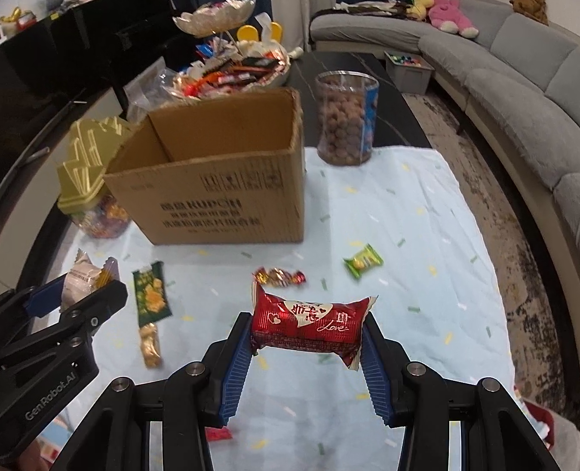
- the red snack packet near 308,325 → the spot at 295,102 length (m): 0.28
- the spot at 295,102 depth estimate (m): 0.30
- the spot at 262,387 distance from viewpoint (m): 0.25
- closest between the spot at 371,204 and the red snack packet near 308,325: red snack packet near 308,325
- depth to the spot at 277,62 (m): 0.47
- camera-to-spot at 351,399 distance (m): 0.23
